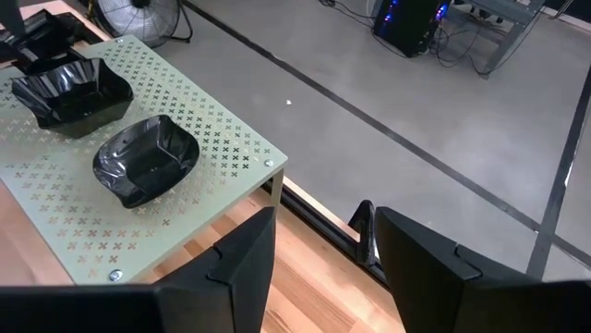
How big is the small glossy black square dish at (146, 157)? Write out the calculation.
Physical size: about 8.9 cm
Edges: (108, 189), (183, 129)
Apparent size = sqrt((183 - 108)^2 + (189 - 129)^2) = 96 px
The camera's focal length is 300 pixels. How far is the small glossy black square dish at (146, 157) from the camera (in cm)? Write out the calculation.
Depth = focal length * physical size / apparent size = 300 * 8.9 / 96 = 27.8 cm
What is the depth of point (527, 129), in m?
2.246
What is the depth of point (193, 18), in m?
2.442
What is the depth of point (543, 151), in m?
2.108
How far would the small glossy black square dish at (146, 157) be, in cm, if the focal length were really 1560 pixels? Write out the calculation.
Depth = focal length * physical size / apparent size = 1560 * 8.9 / 96 = 144.6 cm
